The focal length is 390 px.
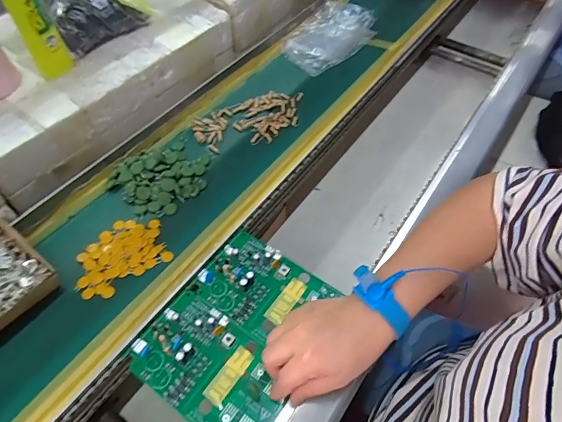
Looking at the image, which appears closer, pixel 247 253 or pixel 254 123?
pixel 247 253

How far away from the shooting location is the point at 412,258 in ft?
1.283

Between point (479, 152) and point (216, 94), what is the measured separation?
0.530 metres

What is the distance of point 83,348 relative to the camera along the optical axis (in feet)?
1.269

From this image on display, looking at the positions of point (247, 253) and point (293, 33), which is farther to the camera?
point (293, 33)

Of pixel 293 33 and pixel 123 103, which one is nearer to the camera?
pixel 123 103

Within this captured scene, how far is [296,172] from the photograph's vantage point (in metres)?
0.540

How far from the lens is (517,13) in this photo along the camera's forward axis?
3.378ft

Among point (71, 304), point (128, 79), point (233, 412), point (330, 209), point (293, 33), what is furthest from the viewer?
point (293, 33)

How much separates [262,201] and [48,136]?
0.955ft

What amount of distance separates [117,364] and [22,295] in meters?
0.120

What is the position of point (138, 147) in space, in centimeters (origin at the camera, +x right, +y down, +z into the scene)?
(-20.1, -8.9, 54.9)

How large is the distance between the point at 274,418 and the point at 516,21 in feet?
3.709

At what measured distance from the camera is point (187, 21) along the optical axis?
25.50 inches

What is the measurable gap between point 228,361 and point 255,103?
38.6cm

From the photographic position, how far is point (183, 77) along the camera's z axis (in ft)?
2.179

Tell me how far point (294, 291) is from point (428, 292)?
0.152 meters

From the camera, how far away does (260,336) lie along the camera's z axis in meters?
0.406

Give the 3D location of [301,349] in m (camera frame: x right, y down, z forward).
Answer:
(0.017, 0.117, 0.322)

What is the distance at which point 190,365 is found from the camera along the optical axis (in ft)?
1.273

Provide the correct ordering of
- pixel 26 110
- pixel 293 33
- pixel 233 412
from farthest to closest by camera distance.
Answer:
pixel 293 33 → pixel 26 110 → pixel 233 412

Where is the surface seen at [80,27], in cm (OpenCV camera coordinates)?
(-28.6, -26.1, 56.1)

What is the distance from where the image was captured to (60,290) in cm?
43.3
